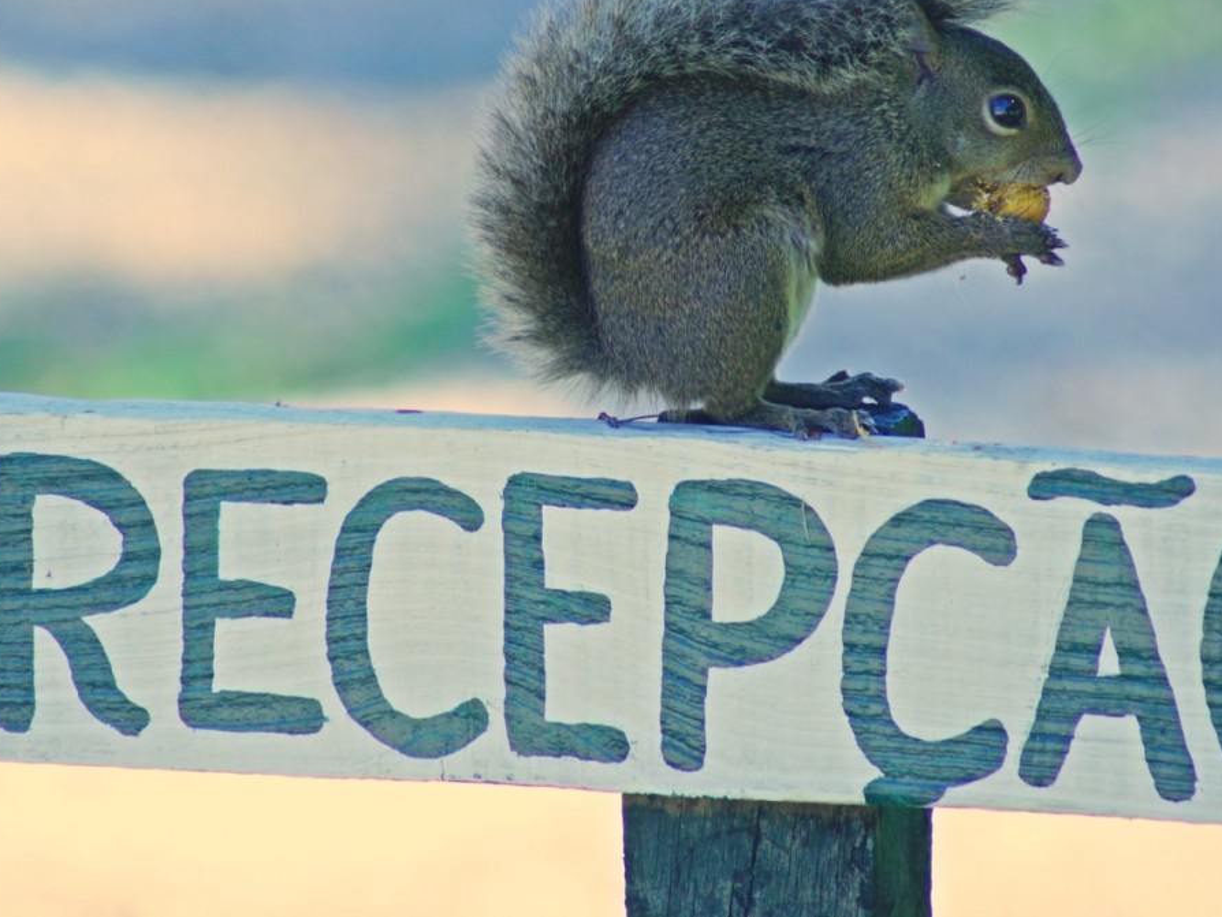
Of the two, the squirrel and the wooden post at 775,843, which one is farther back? The squirrel
